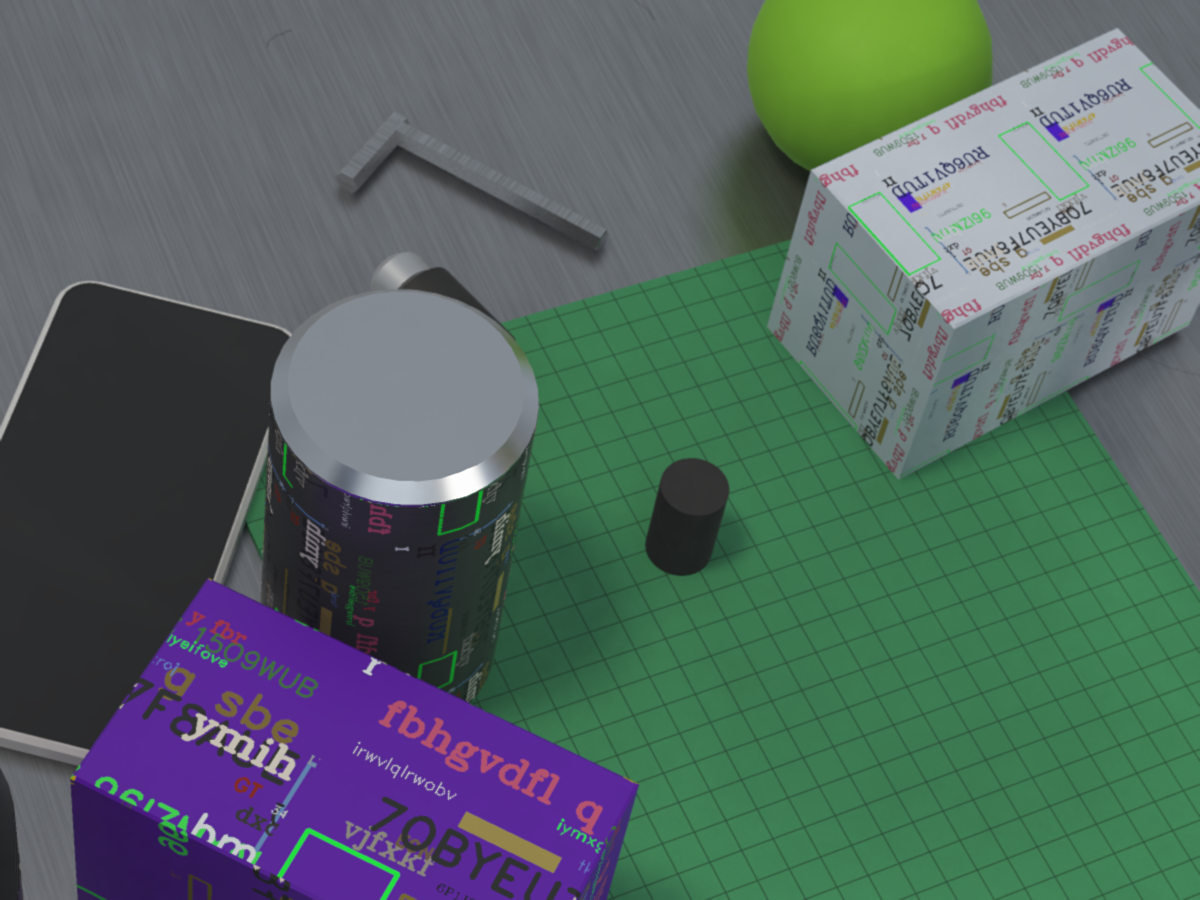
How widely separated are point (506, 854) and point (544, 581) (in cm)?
15.0

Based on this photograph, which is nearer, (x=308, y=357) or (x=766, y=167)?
(x=308, y=357)

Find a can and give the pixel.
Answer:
[399,480]

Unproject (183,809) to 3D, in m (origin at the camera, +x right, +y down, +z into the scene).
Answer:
(-0.098, 0.085, 0.654)

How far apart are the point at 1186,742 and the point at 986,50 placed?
0.23 meters

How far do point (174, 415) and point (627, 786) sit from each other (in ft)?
0.68

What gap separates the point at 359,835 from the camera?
656 mm

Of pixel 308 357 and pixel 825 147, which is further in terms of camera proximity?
pixel 825 147

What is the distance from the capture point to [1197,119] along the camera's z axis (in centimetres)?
83.1

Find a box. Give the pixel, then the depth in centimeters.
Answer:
[997,251], 79.0 centimeters

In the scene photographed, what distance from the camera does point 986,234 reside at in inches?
31.24

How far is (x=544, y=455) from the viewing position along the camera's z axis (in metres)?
0.82

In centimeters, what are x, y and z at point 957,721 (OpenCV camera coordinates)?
(10.1, 7.7, 78.6)

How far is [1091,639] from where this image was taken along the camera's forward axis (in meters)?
0.81

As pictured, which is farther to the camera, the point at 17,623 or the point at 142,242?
the point at 142,242

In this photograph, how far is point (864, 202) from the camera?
0.80 m

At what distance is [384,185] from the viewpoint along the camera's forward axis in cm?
87.9

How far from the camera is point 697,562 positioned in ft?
2.62

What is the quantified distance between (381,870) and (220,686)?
63 mm
